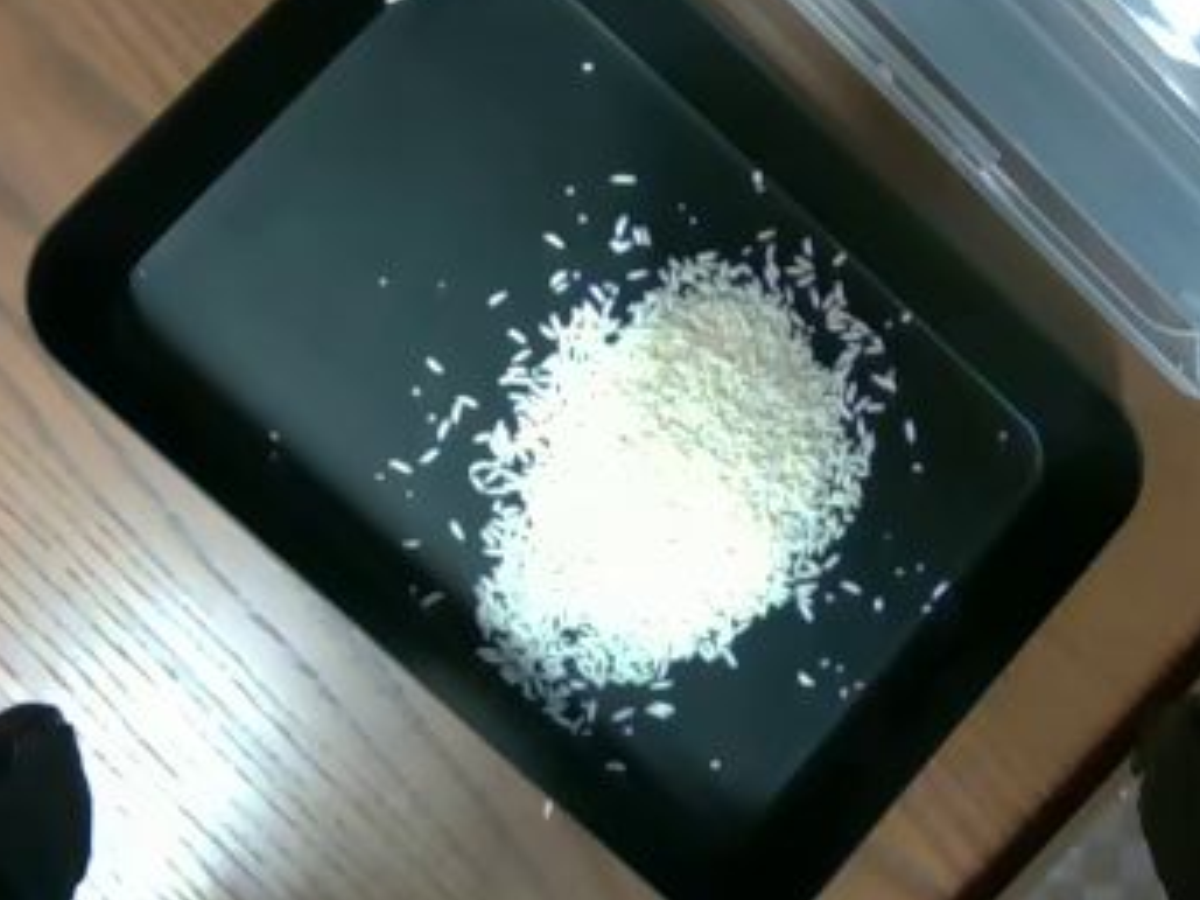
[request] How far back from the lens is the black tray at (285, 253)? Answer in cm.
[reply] Somewhere near 34.0 cm.
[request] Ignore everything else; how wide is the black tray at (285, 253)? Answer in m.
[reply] Roughly 0.202 m.
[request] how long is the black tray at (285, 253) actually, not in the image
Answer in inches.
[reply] Probably 11.6 in.
